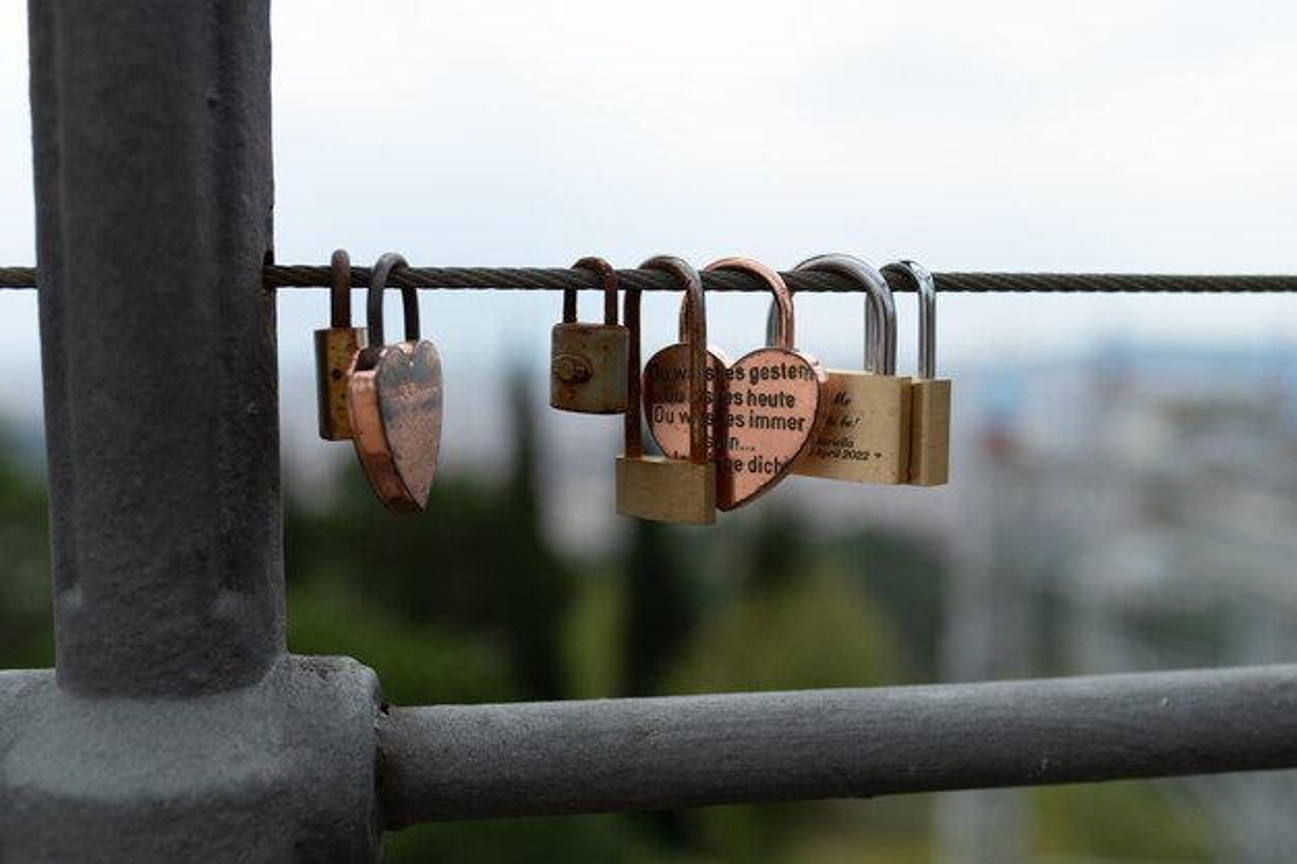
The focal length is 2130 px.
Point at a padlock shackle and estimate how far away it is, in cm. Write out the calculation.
Position in the image: (686, 336)
Edges: (672, 255), (690, 461)
Apparent size = √((690 − 672)² + (461 − 255)²) = 207 px
Actual size ≈ 5.7 cm
Depth = focal length × actual size / apparent size = 2130 × 5.7 / 207 = 58.7 cm
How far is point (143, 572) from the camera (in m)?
0.49
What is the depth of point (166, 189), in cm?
48.8
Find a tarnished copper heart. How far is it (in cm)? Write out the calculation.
Position in the image: (742, 415)
Edges: (645, 400), (819, 425)
Apparent size = √((819 − 645)² + (425 − 400)²) = 176 px
Actual size ≈ 5.2 cm
Depth = focal length × actual size / apparent size = 2130 × 5.2 / 176 = 62.9 cm
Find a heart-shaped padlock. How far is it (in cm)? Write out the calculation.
Position in the image: (396, 402)
Edges: (388, 253), (402, 512)
Apparent size = √((402 − 388)² + (512 − 253)²) = 259 px
Actual size ≈ 6.7 cm
Depth = focal length × actual size / apparent size = 2130 × 6.7 / 259 = 55.1 cm
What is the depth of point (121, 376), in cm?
48.8
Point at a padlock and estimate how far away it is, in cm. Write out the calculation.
Position in the image: (661, 471)
Edges: (666, 521), (672, 257)
Apparent size = √((672 − 666)² + (521 − 257)²) = 264 px
Actual size ≈ 7.8 cm
Depth = focal length × actual size / apparent size = 2130 × 7.8 / 264 = 62.9 cm
